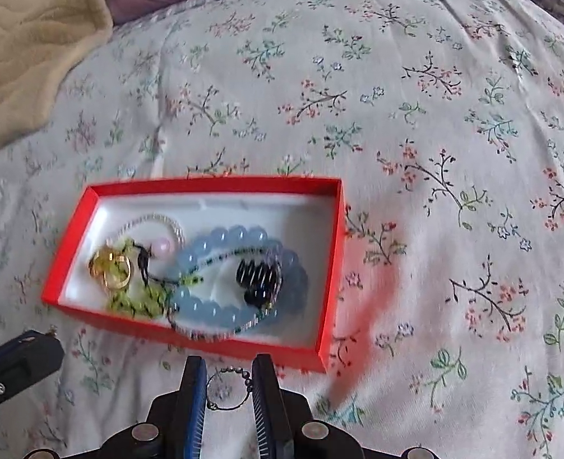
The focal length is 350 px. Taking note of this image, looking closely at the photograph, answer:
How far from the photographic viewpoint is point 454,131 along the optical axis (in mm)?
240

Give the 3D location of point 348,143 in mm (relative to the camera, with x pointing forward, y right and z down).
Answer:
(254, 51, -65)

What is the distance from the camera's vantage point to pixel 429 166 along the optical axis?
0.228 metres

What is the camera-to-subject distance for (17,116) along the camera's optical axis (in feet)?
1.227

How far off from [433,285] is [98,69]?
17.85 inches

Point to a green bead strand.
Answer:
(140, 306)

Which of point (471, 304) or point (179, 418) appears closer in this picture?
point (179, 418)

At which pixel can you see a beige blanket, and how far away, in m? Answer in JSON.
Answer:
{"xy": [4, 30], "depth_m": 0.426}

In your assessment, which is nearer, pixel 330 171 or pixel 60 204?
pixel 330 171

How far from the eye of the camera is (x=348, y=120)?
270 mm

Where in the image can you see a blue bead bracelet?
(229, 242)

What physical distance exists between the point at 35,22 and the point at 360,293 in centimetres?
64.5

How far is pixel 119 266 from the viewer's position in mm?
198

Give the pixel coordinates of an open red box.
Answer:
[327,276]

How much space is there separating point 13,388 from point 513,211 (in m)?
0.303

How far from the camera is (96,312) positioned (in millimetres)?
167

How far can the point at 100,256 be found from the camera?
191 millimetres

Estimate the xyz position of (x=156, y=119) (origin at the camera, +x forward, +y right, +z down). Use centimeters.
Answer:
(32.6, -12.3, -11.6)

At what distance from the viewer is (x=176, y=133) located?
1.015 feet

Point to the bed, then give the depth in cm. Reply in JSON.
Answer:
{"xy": [480, 119], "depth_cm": 24.0}

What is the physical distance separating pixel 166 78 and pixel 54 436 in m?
0.347

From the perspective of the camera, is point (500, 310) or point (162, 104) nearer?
point (500, 310)
